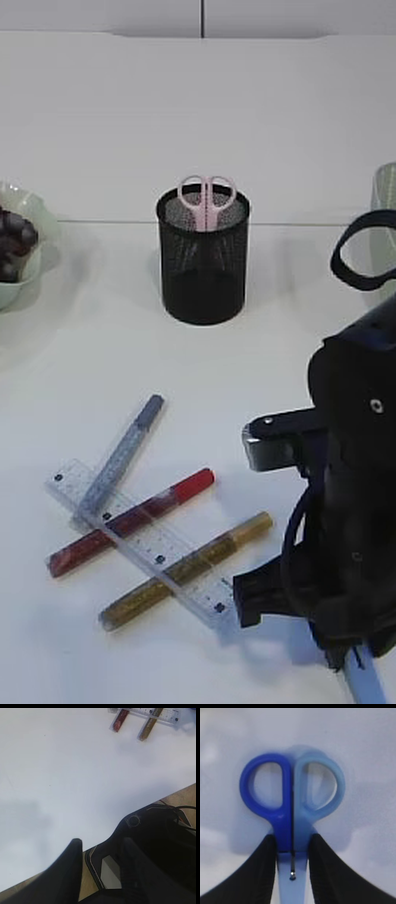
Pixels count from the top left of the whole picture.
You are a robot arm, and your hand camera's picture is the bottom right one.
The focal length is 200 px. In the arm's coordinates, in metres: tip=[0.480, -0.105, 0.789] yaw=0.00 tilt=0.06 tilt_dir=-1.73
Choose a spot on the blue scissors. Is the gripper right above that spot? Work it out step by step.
Blue scissors: at (291, 803)
Spot straight below the gripper: (291, 840)
Error right in the image ≈ 0.000 m
Error up in the image ≈ 0.027 m
Image right, in the arm's axes = (cos(yaw), sin(yaw)) = (cos(0.00), sin(0.00)) = (1.000, 0.000)
Image up, in the arm's axes = (-sin(yaw), cos(yaw)) = (0.000, 1.000)
Move = error right * image right + error up * image up = 0.000 * (1.000, 0.000) + 0.027 * (0.000, 1.000) = (0.000, 0.027) m
Goal = tip + move = (0.480, -0.105) + (0.000, 0.027) = (0.480, -0.078) m
Distance to move = sqrt(0.000^2 + 0.027^2) = 0.027 m
Lined up (within 0.02 m)? 0.027 >= 0.02, so no
